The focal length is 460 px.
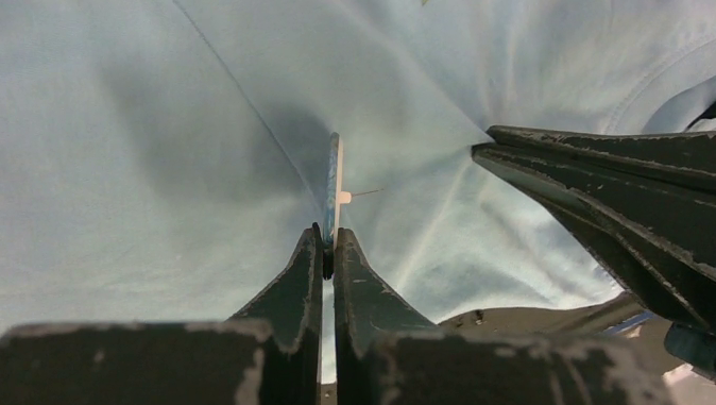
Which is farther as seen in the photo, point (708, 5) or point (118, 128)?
point (708, 5)

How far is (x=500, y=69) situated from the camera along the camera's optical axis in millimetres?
179

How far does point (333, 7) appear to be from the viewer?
0.14m

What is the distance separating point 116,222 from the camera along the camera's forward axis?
0.461 ft

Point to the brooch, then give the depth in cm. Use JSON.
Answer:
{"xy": [334, 178], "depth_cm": 14.0}

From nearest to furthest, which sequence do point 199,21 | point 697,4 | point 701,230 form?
point 701,230, point 199,21, point 697,4

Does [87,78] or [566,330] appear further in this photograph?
[566,330]

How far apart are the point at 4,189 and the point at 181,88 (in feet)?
0.19

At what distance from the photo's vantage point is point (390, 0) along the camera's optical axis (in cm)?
15.2

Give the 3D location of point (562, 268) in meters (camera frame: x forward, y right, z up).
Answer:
(0.213, 0.092, -0.030)

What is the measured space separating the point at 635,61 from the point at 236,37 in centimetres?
17.3

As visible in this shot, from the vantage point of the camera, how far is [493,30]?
0.563 ft

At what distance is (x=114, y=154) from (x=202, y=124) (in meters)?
0.03

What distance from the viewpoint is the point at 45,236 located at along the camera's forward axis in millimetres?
134

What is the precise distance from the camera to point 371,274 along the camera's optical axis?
10.5cm

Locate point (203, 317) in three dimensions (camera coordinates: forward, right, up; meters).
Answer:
(0.162, -0.055, -0.041)

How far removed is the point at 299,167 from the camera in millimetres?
158
